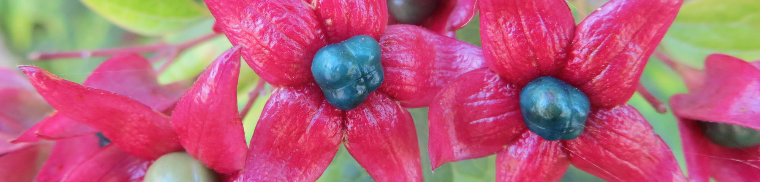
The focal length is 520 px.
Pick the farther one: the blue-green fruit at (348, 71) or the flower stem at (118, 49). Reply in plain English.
Between the blue-green fruit at (348, 71) and the flower stem at (118, 49), the greater distance from the camera belongs to the flower stem.

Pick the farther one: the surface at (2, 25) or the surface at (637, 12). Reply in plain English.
Between the surface at (2, 25) and the surface at (637, 12), the greater distance from the camera belongs to the surface at (2, 25).

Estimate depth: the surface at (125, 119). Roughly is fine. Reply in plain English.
The surface at (125, 119) appears at a camera distance of 2 inches.

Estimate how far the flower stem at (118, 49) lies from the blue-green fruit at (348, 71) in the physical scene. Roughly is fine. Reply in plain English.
The actual distance between the blue-green fruit at (348, 71) and the flower stem at (118, 49) is close to 2 inches.

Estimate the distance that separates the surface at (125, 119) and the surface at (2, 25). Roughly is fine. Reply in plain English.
From the surface at (125, 119) to the surface at (2, 25) it is 2 inches.

